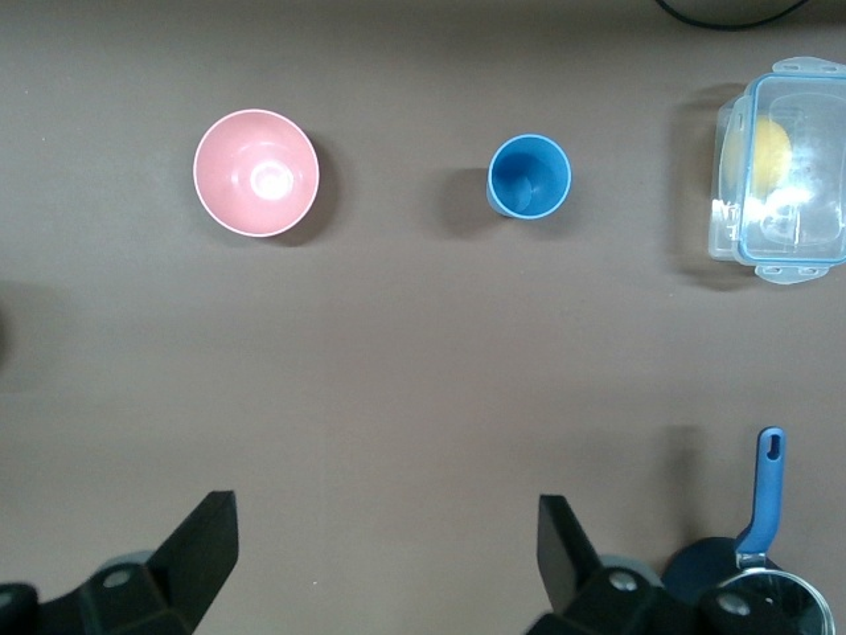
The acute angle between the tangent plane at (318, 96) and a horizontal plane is 0°.
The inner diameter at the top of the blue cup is 7.6 centimetres.
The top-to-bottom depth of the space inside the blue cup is 10.3 centimetres.
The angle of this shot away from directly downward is 5°.
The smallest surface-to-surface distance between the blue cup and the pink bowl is 18.4 centimetres.
